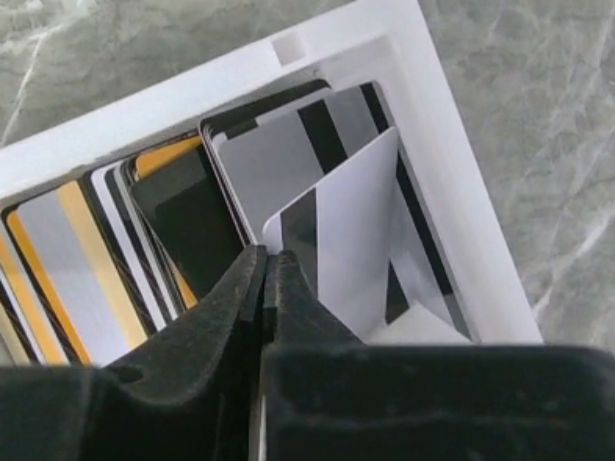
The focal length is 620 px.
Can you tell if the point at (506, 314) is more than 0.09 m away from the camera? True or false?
true
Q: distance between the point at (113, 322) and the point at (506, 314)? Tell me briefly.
Straight line: 0.126 m.
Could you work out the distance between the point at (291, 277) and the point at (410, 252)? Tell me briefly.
Roughly 0.090 m in a straight line.
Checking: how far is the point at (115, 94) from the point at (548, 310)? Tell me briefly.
Around 0.193 m, point to point.
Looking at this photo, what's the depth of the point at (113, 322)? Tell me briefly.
I'd say 0.209 m.
